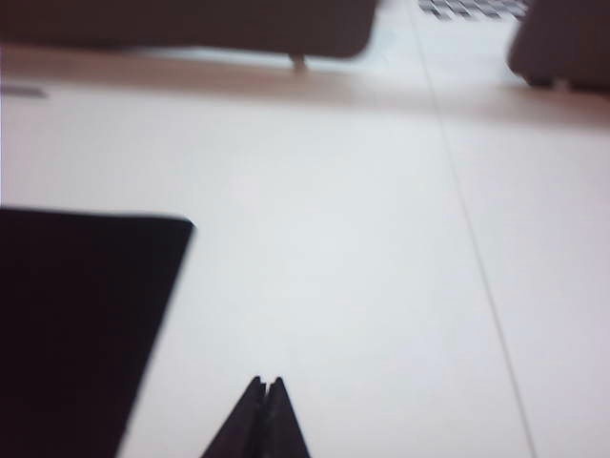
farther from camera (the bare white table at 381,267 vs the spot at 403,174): the spot at 403,174
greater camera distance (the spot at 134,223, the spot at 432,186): the spot at 432,186
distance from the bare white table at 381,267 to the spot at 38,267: 0.295 m
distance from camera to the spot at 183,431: 0.286 m
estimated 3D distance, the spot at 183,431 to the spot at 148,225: 0.196 m
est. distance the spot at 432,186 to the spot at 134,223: 0.314 m
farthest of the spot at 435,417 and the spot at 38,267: the spot at 38,267
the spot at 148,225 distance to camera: 0.409 m
